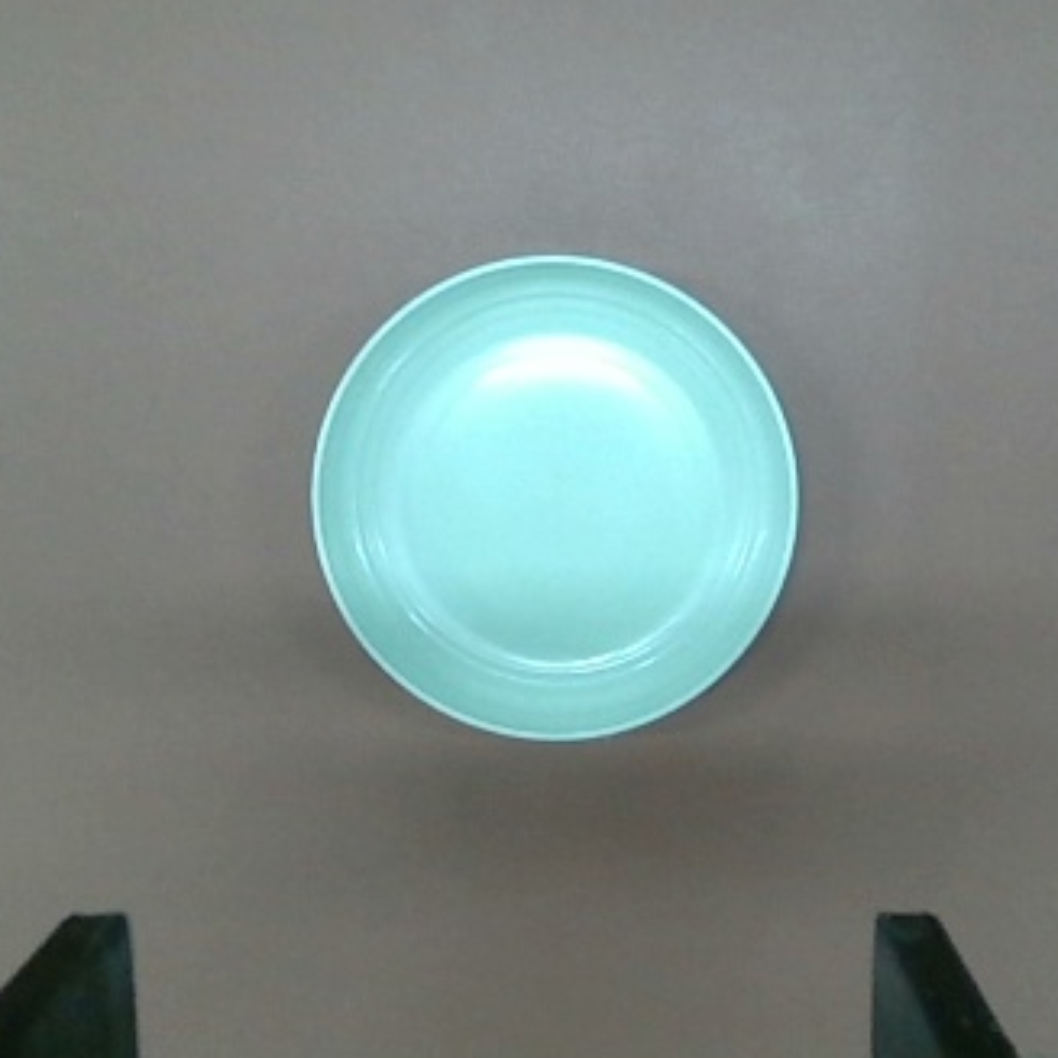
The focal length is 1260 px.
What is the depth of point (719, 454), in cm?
52.4
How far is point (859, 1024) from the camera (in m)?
0.548
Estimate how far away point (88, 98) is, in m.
0.528
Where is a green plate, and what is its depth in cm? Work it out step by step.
Position in the image: (558, 477)
Edges: (315, 498), (797, 498)
Span in pixels = 797 − 315 = 482 px
True span ≈ 19.7 cm
Depth = focal length × true span ÷ span in pixels = 1260 × 19.7 ÷ 482 = 51.5 cm
